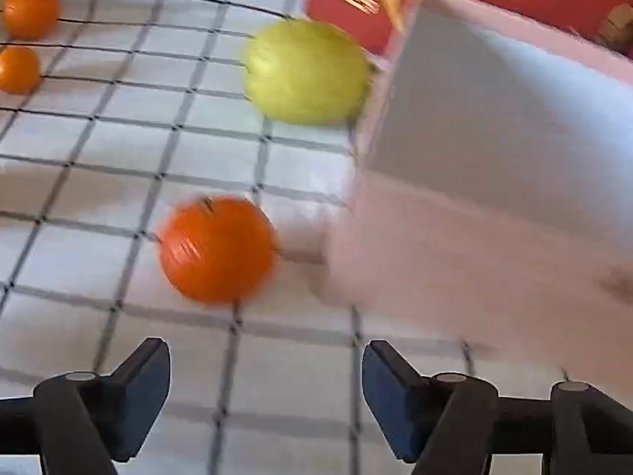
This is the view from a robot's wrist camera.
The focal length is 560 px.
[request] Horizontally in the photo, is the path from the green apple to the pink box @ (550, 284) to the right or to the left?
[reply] Right
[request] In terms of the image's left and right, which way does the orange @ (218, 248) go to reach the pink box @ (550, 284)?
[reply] Right
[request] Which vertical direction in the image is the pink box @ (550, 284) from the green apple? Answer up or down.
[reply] Down
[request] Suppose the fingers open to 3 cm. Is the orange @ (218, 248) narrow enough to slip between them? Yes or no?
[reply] No
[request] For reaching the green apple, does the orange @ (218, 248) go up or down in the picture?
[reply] Up
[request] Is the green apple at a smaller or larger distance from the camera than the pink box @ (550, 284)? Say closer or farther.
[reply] Farther
